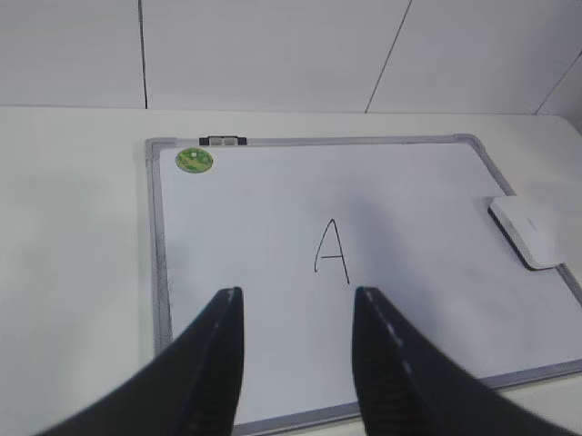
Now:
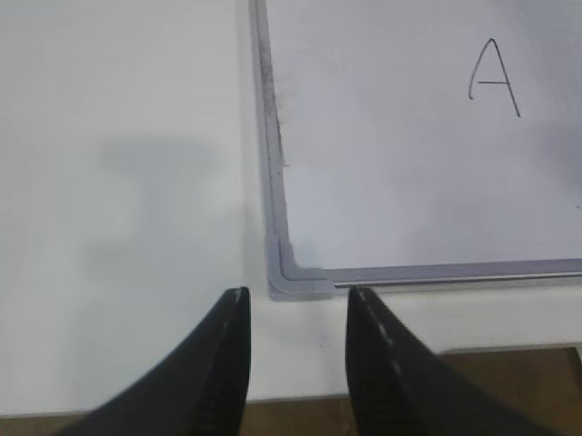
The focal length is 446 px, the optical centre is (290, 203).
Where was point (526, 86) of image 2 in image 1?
[355, 258]
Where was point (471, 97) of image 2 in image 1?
[316, 270]
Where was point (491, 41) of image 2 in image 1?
[332, 221]
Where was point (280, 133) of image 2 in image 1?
[171, 314]
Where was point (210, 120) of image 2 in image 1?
[113, 307]
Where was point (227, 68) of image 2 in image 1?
[128, 257]
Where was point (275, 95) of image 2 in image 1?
[167, 280]
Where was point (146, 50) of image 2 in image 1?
[58, 245]
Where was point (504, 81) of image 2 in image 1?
[339, 255]
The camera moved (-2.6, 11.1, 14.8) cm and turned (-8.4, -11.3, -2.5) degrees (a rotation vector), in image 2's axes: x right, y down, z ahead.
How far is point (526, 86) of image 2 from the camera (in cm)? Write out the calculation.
In image 1: (355, 258)
Lens distortion: small
With the camera's turn undone = (355, 258) rotated by (8.4, 11.3, 2.5) degrees = (447, 198)
Parallax in y = 198 - 86 = 112 px
Pixels from centre = 198 - 203 = -5 px
Depth = (focal length × move down - pixels from centre × move ahead) / parallax = (446 × 11.1 - (-5) × 14.8) / 112 = (4950.6 - (-74)) / 112 = 5024.6 / 112 = 44.9 cm
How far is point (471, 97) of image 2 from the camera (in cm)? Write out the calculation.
In image 1: (316, 270)
Lens distortion: small
With the camera's turn undone = (316, 270) rotated by (8.4, 11.3, 2.5) degrees = (404, 208)
Parallax in y = 208 - 97 = 111 px
Pixels from centre = 208 - 203 = 5 px
Depth = (focal length × move down - pixels from centre × move ahead) / parallax = (446 × 11.1 - 5 × 14.8) / 111 = (4950.6 - 74) / 111 = 4876.6 / 111 = 43.9 cm
